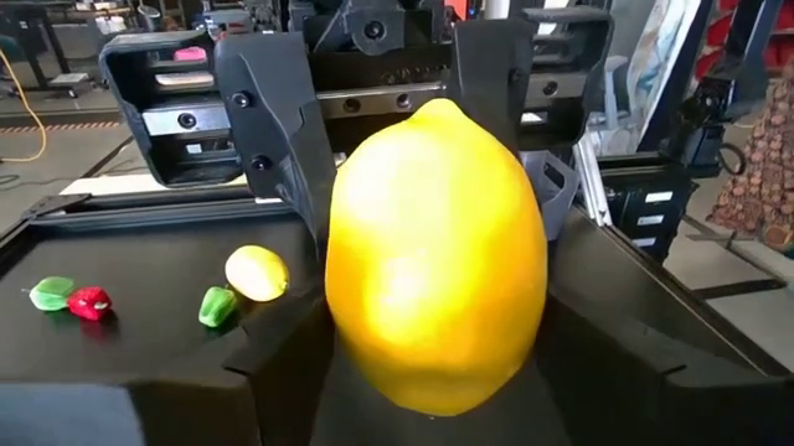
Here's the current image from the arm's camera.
**Question:** What would you say the width of the red pepper is? (in meters)
**Answer:** 0.034 m or so.

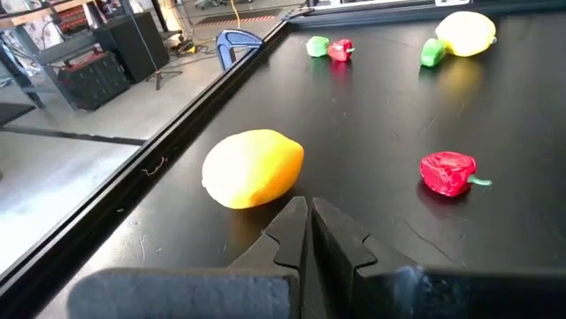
**Question:** What would you say the width of the lemon @ (252, 164) is? (in meters)
**Answer:** 0.056 m or so.

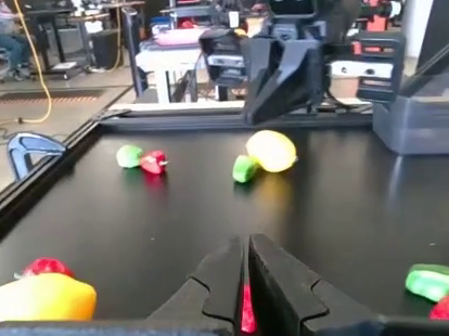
**Question:** What would you say the width of the yellow lemon @ (270, 147) is? (in meters)
**Answer:** 0.063 m or so.

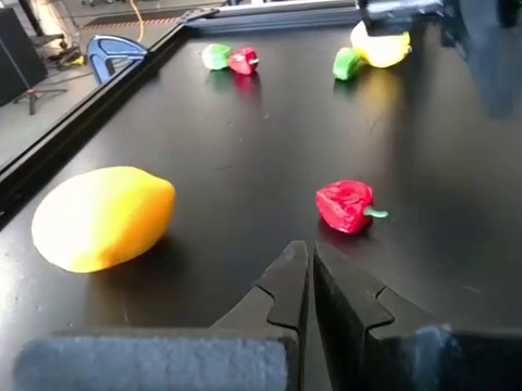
**Question:** What would you say the width of the glossy yellow-orange oval lemon @ (102, 216) is? (in meters)
**Answer:** 0.055 m or so.

